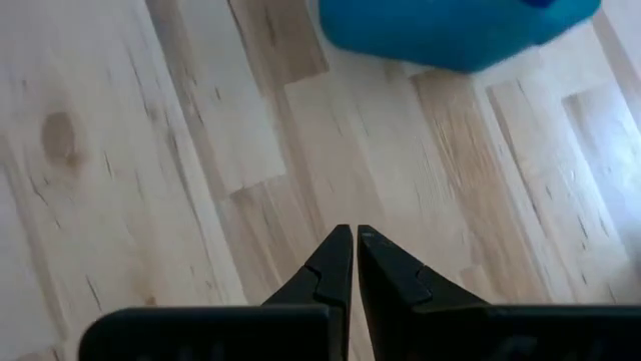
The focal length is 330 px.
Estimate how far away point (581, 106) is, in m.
0.208
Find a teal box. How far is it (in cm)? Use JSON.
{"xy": [457, 35], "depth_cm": 16.1}
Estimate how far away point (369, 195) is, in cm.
18.8
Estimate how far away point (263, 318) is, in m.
0.035
